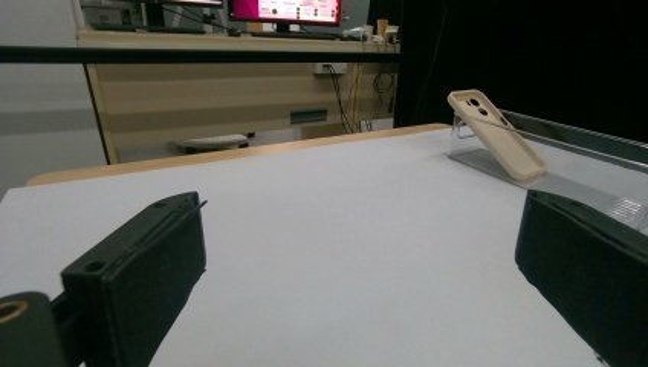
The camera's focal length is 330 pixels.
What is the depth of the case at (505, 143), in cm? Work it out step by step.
Physical span ~ 17.0 cm
Edges: (459, 92), (534, 176)
Span in pixels = sqrt((534 - 459)**2 + (176 - 92)**2) = 113 px
Depth = focal length * physical span / span in pixels = 330 * 17.0 / 113 = 49.6 cm
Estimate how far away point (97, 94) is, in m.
1.216
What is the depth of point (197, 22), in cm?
170.1
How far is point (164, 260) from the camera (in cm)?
7.2
